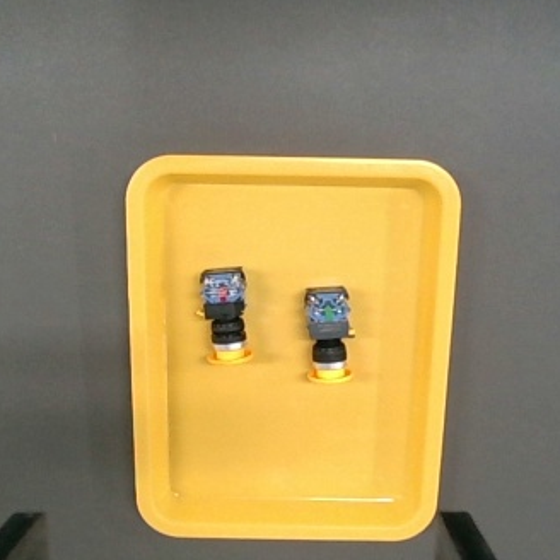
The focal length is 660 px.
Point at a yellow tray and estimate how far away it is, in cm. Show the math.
Location: (251, 449)
Edges: (287, 538), (294, 157)
Apparent span = √((294 − 287)² + (538 − 157)²) = 381 px
Actual span ≈ 33.1 cm
Distance from the camera = focal length × actual span ÷ apparent span = 660 × 33.1 ÷ 381 = 57.3 cm
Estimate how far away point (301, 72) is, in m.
0.522
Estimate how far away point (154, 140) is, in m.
0.536
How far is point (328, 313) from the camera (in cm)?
53.3
